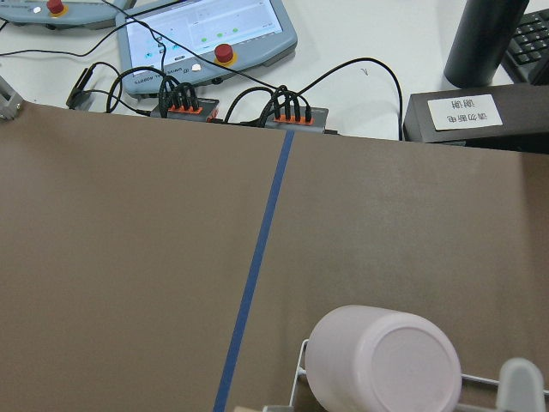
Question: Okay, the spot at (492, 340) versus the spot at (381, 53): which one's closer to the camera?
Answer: the spot at (492, 340)

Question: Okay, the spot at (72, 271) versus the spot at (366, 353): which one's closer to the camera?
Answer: the spot at (366, 353)

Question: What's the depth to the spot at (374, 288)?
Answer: about 37.5 cm

